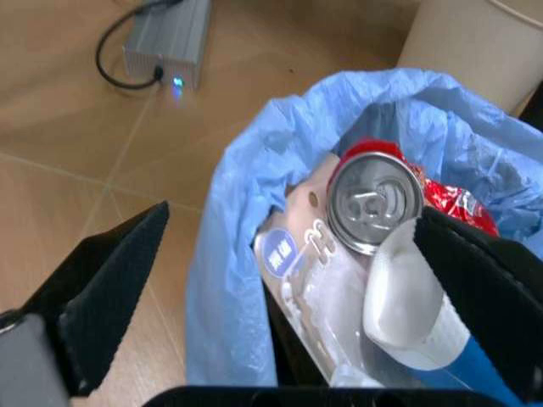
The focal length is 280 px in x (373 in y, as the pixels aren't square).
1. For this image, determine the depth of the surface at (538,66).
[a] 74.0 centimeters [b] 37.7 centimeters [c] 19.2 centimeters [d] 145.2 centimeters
[b]
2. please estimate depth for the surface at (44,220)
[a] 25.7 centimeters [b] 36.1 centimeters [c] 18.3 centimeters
[b]
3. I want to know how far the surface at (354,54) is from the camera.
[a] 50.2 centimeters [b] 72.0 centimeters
[b]
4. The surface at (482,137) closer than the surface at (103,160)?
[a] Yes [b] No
[a]
